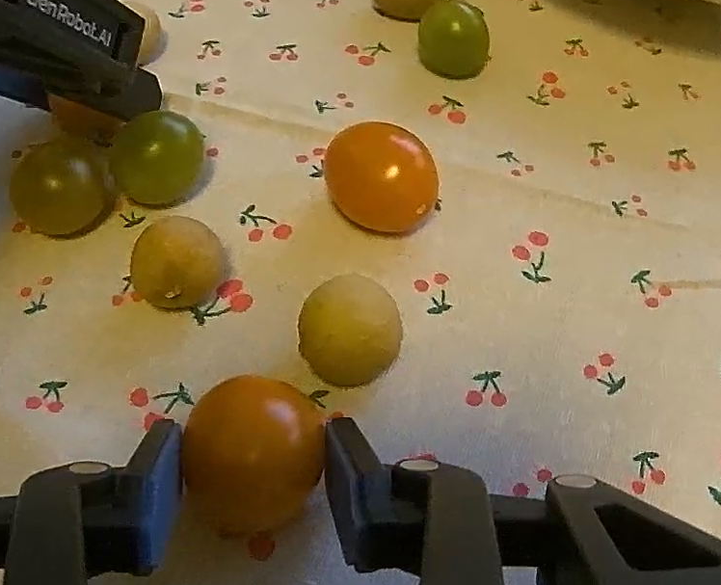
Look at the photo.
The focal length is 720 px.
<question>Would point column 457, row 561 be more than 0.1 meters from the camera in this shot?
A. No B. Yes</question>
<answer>A</answer>
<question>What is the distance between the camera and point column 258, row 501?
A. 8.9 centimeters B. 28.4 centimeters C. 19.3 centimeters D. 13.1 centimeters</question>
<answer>D</answer>
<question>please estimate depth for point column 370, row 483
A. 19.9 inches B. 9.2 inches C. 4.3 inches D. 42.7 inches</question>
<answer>C</answer>
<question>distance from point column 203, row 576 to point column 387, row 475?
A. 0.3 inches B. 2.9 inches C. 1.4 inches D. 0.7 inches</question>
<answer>B</answer>
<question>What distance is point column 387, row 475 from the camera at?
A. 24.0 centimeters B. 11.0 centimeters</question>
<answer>B</answer>
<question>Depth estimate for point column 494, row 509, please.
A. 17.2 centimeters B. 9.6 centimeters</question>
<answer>B</answer>
